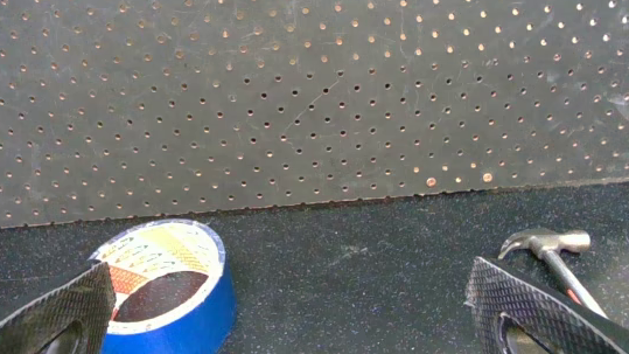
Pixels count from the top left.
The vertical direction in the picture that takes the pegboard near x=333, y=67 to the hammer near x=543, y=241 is down.
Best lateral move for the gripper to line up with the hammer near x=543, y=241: right.
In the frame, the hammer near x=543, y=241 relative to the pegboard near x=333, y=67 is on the right.
